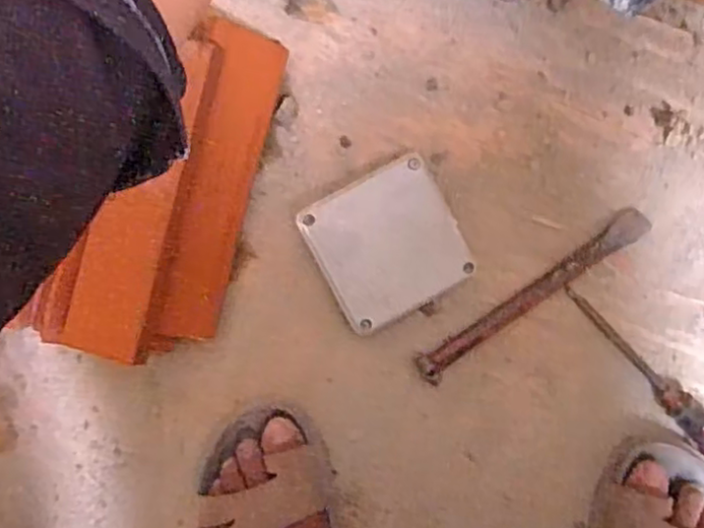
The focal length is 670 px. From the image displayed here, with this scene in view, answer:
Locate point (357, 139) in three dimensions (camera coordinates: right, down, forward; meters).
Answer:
(0.005, -0.096, 0.521)

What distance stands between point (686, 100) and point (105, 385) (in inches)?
19.67

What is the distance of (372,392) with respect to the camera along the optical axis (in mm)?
518

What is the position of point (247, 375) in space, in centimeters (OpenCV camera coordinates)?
(-8.1, 8.7, 52.5)

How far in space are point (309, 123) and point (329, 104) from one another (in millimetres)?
21

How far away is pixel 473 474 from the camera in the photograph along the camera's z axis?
0.522m

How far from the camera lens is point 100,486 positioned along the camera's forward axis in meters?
0.547

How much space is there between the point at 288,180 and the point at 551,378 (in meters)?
0.253

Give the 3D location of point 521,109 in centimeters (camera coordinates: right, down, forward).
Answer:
(12.7, -11.6, 50.3)

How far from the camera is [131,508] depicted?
1.790 feet

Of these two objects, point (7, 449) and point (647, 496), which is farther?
point (7, 449)

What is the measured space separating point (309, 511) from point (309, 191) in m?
0.243

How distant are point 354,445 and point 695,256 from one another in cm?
29.9

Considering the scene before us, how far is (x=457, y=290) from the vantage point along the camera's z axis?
510 mm

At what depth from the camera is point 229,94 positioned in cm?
47.6

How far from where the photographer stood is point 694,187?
1.660 feet

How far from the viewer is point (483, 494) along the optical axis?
20.66 inches

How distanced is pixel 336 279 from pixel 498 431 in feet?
0.570

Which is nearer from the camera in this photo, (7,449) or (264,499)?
(264,499)

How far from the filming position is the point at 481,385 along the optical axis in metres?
0.517
